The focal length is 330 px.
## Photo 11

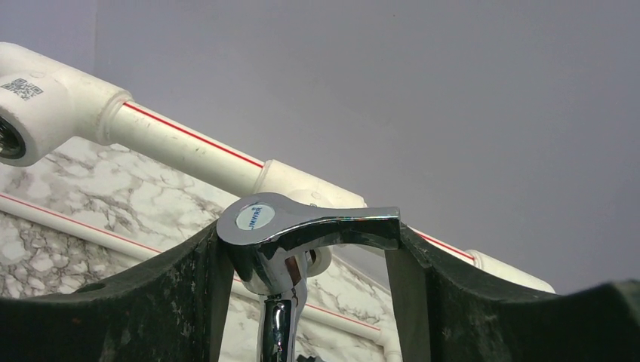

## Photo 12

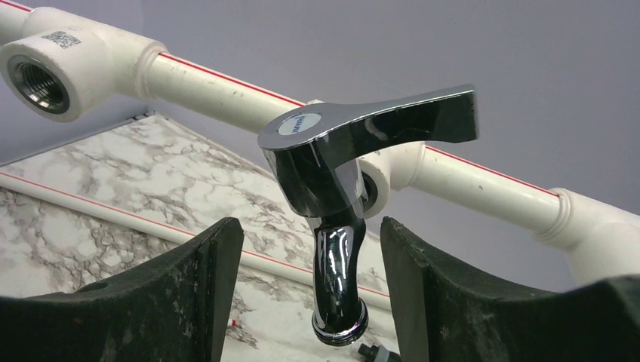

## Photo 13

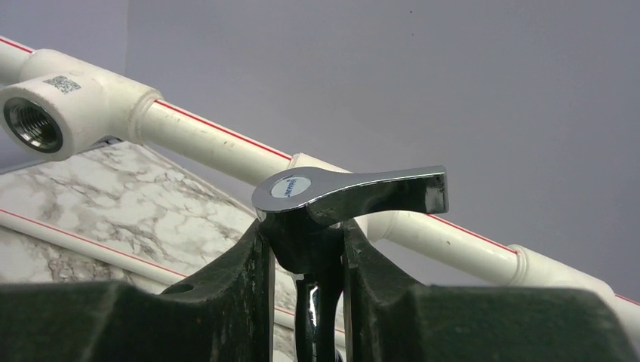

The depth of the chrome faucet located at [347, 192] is four inches.
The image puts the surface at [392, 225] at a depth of seven inches.
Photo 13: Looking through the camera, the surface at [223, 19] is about twenty-four inches away.
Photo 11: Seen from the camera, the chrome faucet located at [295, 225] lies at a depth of five inches.
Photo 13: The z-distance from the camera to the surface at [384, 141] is twenty-two inches.
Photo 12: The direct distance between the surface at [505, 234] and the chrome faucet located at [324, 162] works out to twenty-three inches.
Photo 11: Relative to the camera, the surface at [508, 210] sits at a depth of twenty-two inches.
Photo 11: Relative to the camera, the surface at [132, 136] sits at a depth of seven inches.
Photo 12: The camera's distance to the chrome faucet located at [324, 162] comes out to four inches.
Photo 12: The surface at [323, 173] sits four inches from the camera.
